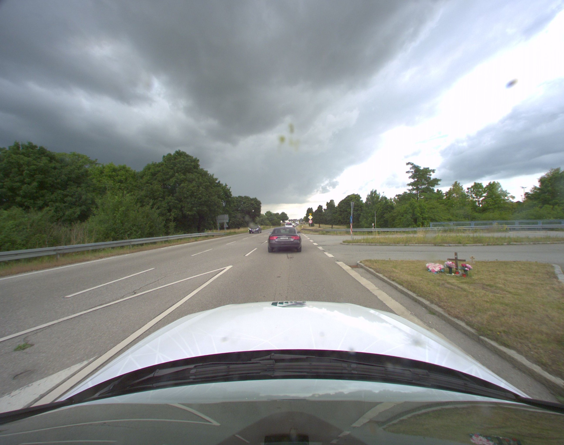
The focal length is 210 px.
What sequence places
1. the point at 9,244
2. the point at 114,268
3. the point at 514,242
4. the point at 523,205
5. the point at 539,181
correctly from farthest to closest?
the point at 523,205 > the point at 539,181 > the point at 514,242 > the point at 9,244 > the point at 114,268

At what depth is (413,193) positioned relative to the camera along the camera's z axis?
1222 inches

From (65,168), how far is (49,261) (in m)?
20.1

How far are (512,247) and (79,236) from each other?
2473 centimetres

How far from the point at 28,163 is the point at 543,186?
207 feet

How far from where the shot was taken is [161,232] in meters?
18.3

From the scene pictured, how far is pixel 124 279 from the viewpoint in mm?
6148

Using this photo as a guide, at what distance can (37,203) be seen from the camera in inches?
751

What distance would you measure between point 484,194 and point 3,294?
52.7 metres

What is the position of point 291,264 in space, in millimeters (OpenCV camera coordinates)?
(193, 1601, 7908)

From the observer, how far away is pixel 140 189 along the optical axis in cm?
2877

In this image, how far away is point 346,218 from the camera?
57.6 m

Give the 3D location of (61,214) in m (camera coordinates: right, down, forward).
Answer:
(-20.86, -0.63, 19.57)

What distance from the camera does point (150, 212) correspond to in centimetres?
1801

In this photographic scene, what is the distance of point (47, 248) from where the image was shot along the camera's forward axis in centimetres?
846

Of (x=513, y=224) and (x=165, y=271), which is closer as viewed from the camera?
(x=165, y=271)

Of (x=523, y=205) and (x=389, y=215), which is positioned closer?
(x=389, y=215)

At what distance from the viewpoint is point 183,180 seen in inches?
1061

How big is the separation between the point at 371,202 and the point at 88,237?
1812 inches

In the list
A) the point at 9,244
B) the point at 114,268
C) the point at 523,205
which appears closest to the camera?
the point at 114,268

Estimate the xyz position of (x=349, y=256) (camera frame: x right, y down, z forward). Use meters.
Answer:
(2.91, 1.59, 9.73)

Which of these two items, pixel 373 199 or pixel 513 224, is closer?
pixel 513 224

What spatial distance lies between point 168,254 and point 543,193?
165 feet
